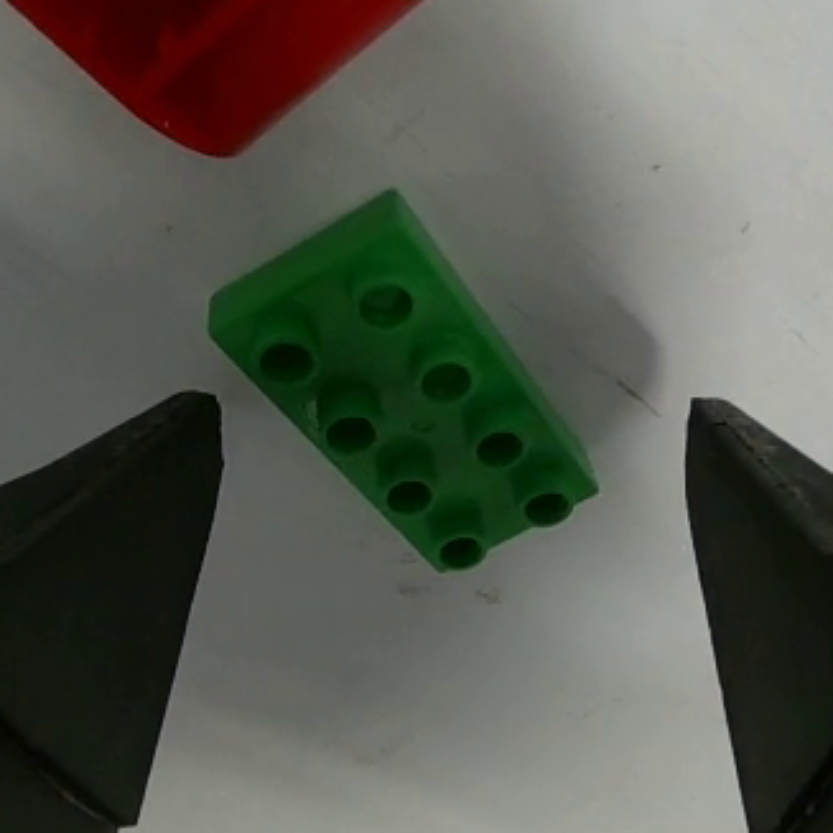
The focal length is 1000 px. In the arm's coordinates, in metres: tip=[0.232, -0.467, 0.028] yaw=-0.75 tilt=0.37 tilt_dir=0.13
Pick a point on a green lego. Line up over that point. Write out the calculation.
Green lego: pixel (357, 332)
Going straight down, the gripper lands at: (446, 416)
Gap right in the picture ≈ -0.012 m
Gap up in the picture ≈ 0.016 m
Picture right, in the arm's axes = (cos(yaw), sin(yaw)) = (cos(-0.75), sin(-0.75)) = (0.732, -0.682)
Picture up, in the arm's axes = (-sin(yaw), cos(yaw)) = (0.682, 0.732)
Move = gap right × picture right + gap up × picture up = -0.012 × (0.732, -0.682) + 0.016 × (0.682, 0.732) = (0.002, 0.020) m
Target = tip + move = (0.232, -0.467) + (0.002, 0.020) = (0.234, -0.447) m
Distance to move = √(0.002² + 0.020²) = 0.02010 m
Lined up already (within 0.02 m)? 0.02010 ≥ 0.02, so no
